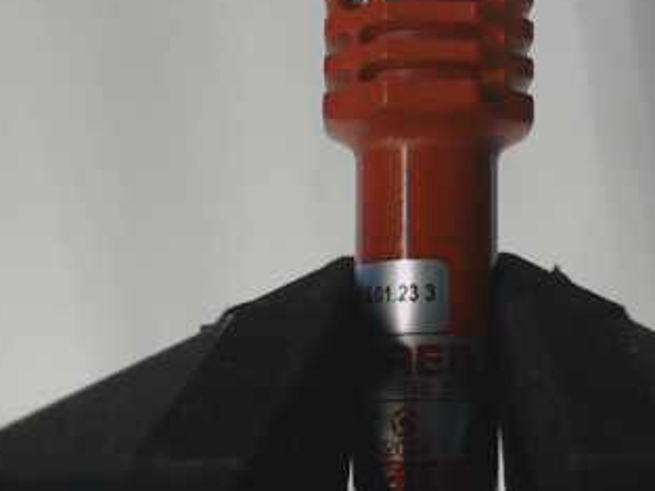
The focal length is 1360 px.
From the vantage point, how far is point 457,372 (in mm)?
149

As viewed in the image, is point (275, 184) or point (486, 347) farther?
point (275, 184)

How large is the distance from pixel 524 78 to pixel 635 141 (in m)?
0.079

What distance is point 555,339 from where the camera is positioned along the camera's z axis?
0.112 metres

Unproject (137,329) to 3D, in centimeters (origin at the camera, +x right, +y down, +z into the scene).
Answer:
(-3.2, 1.4, 23.2)

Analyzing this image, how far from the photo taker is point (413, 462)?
0.148 metres

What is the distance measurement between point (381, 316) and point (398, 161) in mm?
17

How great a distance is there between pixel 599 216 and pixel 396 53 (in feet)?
0.297

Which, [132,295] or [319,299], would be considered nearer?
[319,299]

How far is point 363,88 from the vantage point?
152mm

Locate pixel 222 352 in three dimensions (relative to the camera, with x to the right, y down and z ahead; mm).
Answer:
(-9, 9, 112)

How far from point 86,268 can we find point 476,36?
10.2 cm

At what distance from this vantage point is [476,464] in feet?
0.488

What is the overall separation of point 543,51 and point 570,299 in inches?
4.22

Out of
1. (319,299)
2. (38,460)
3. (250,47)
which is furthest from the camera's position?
(250,47)

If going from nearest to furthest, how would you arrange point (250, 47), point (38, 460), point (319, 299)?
point (38, 460), point (319, 299), point (250, 47)

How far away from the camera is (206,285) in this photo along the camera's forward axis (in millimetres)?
231

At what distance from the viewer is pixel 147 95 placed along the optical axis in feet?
0.748

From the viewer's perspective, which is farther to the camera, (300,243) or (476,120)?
(300,243)

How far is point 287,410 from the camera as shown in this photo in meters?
0.101

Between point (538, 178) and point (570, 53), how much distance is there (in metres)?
0.022

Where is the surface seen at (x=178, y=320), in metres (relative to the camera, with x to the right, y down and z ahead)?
(-0.025, 0.013, 0.232)

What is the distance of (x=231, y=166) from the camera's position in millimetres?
229
